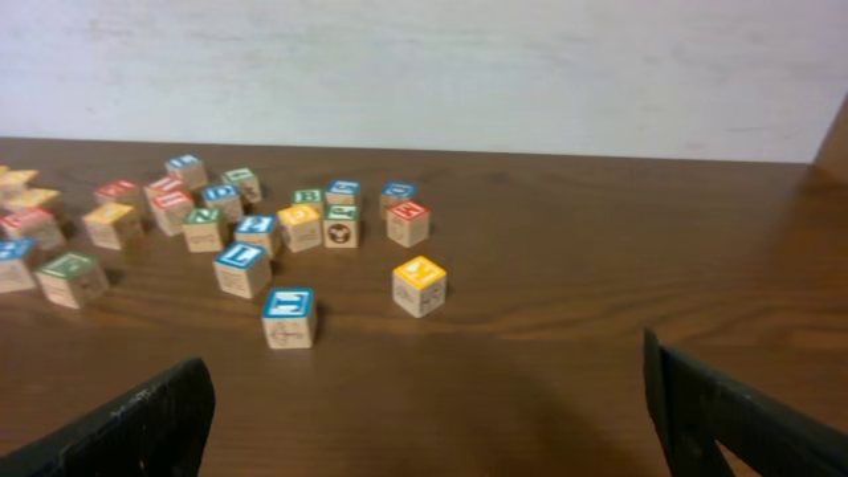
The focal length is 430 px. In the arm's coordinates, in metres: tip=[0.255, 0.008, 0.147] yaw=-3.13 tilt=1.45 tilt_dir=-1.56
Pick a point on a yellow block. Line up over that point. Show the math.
Yellow block: at (419, 285)
Spot straight below the gripper: below the picture
Offset right in the picture ≈ 0.000 m
Offset up in the picture ≈ 0.191 m
Picture right, in the arm's axes = (cos(yaw), sin(yaw)) = (cos(-3.13), sin(-3.13)) = (-1.000, -0.012)
Picture up, in the arm's axes = (-sin(yaw), cos(yaw)) = (0.012, -1.000)
Move = offset right · picture right + offset up · picture up = 0.000 · (-1.000, -0.012) + 0.191 · (0.012, -1.000) = (0.002, -0.191) m
Goal = tip + move = (0.255, 0.008) + (0.002, -0.191) = (0.257, -0.183) m
Distance to move = √(0.002² + (-0.191)²) = 0.191 m
Lined up already (within 0.02 m)? 0.191 ≥ 0.02, so no
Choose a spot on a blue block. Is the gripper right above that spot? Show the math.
Blue block: at (288, 312)
Spot straight below the gripper: below the picture
Offset right in the picture ≈ -0.088 m
Offset up in the picture ≈ 0.158 m
Picture right, in the arm's axes = (cos(yaw), sin(yaw)) = (cos(-3.13), sin(-3.13)) = (-1.000, -0.012)
Picture up, in the arm's axes = (-sin(yaw), cos(yaw)) = (0.012, -1.000)
Move = offset right · picture right + offset up · picture up = -0.088 · (-1.000, -0.012) + 0.158 · (0.012, -1.000) = (0.090, -0.157) m
Goal = tip + move = (0.255, 0.008) + (0.090, -0.157) = (0.345, -0.149) m
Distance to move = √(0.090² + (-0.157)²) = 0.181 m
Lined up (within 0.02 m)? 0.181 ≥ 0.02, so no
